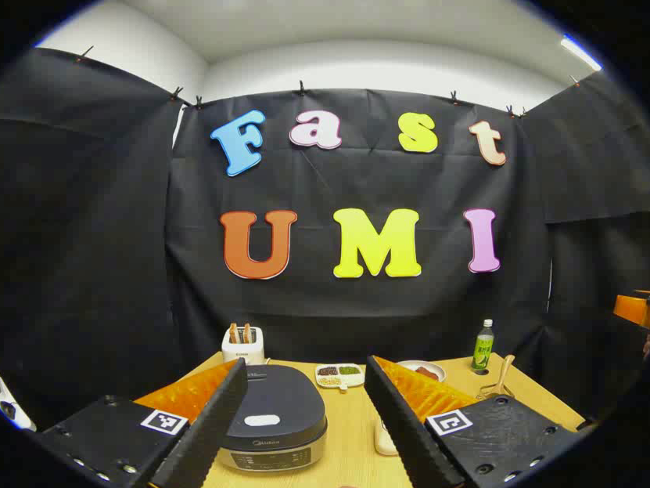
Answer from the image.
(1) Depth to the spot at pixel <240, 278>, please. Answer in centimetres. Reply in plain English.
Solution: The estimated depth of the spot at pixel <240, 278> from the camera is 89.2 cm.
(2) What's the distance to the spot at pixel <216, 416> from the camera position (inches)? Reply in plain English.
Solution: The spot at pixel <216, 416> lies at roughly 2.8 in from the camera.
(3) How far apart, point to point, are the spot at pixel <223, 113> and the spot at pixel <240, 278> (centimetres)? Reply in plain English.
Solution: The real-world distance between the spot at pixel <223, 113> and the spot at pixel <240, 278> is approximately 87.5 cm.
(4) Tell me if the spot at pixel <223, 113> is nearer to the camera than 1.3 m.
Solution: Yes
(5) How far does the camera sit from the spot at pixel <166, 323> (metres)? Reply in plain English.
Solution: The distance between the lens and the spot at pixel <166, 323> is 0.834 m.
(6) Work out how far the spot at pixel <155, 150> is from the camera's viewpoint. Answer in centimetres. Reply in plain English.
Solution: In camera coordinates, the spot at pixel <155, 150> has a depth of 81.9 cm.
